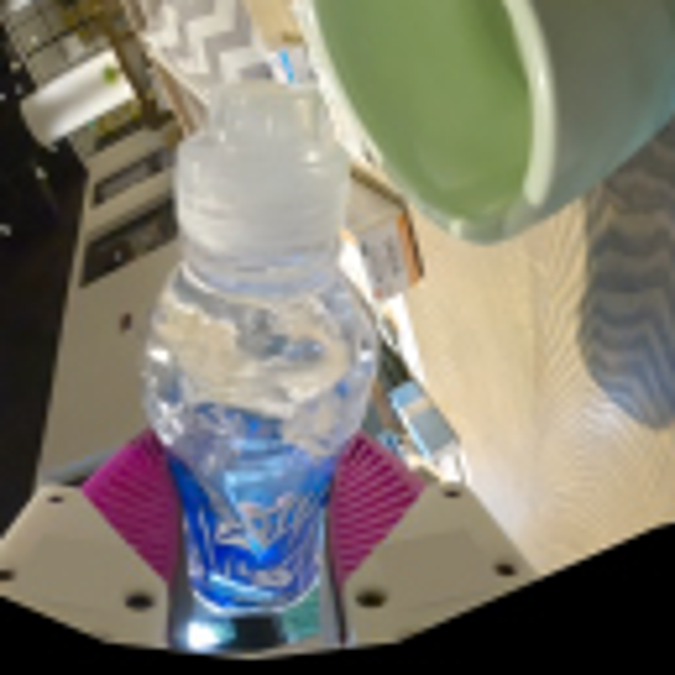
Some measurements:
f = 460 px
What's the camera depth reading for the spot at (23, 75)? roughly 4082 millimeters
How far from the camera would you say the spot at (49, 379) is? roughly 2719 millimeters
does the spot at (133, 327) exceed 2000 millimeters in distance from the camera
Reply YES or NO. YES
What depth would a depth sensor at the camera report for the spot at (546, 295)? roughly 236 millimeters
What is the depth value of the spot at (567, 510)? roughly 320 millimeters
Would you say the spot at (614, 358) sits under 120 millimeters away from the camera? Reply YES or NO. NO
